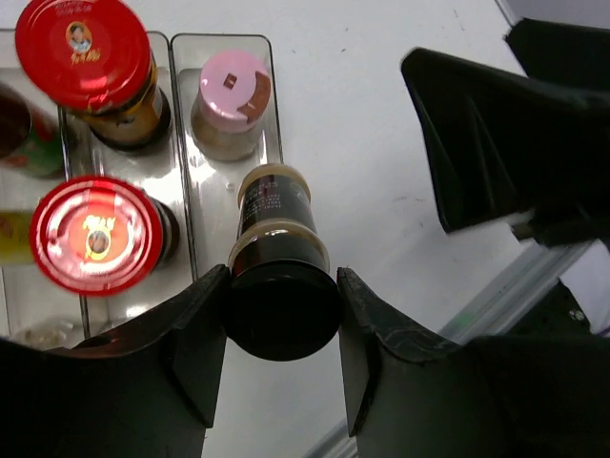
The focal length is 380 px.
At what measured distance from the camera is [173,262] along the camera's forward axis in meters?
0.336

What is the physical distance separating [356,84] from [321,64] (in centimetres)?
4.1

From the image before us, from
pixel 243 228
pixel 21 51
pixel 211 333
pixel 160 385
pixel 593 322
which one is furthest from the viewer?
pixel 593 322

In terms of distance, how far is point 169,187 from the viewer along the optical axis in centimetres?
33.5

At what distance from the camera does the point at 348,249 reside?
14.79 inches

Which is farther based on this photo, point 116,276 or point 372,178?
point 372,178

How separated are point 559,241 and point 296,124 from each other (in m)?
0.262

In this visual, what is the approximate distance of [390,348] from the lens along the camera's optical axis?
0.225 feet

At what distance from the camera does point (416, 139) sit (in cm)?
39.3

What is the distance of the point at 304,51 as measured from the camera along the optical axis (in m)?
0.364

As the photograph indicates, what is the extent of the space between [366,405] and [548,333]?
44.1 cm

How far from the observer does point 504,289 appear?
418 millimetres

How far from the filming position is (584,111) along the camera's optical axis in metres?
0.111

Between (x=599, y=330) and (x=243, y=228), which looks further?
(x=599, y=330)

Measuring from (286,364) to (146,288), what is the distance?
0.149 metres

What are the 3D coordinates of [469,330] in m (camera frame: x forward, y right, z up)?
(0.403, 0.186, -0.106)

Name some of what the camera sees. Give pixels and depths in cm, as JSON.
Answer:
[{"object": "black-capped bottle", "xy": [274, 205], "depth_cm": 16.6}, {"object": "pink bottle", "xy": [232, 91], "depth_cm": 24.1}]

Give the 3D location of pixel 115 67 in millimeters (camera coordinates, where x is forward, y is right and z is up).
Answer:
(198, -97, 88)
